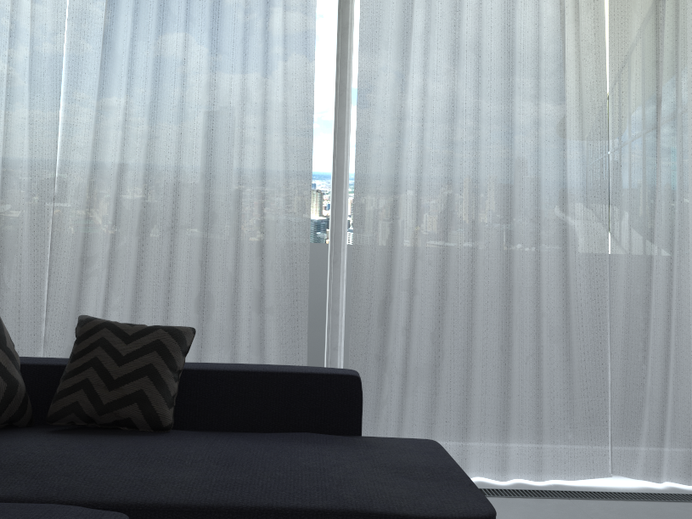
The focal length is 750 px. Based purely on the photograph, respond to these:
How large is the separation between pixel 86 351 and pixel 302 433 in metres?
0.76

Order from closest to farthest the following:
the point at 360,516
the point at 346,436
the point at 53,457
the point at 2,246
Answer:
the point at 360,516, the point at 53,457, the point at 346,436, the point at 2,246

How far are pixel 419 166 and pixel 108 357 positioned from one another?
1526 millimetres

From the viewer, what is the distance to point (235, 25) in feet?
10.8

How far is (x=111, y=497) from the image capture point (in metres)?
1.74

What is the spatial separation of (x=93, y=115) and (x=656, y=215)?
2487mm

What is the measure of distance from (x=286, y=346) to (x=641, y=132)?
5.97ft

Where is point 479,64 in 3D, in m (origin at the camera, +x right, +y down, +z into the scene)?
(0.58, -0.85, 3.26)

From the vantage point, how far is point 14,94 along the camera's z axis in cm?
316

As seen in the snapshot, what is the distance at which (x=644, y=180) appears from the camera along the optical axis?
3.28 m

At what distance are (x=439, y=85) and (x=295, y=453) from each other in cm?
182

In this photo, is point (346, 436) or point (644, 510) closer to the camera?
point (346, 436)

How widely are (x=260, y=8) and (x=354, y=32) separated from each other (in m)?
0.46

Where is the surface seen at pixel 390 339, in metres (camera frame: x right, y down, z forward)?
(0.19, 0.34, 3.21)

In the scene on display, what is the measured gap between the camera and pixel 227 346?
3225 millimetres

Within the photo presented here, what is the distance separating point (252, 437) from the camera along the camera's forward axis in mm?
2371

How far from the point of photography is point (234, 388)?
2.57 meters

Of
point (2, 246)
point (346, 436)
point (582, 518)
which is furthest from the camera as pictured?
point (2, 246)

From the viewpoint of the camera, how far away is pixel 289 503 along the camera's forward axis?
177 centimetres

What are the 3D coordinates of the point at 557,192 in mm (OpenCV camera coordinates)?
(913, -292, 3258)

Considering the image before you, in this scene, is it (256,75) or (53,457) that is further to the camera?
(256,75)

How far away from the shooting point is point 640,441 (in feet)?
10.7

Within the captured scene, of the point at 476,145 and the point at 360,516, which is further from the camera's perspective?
the point at 476,145
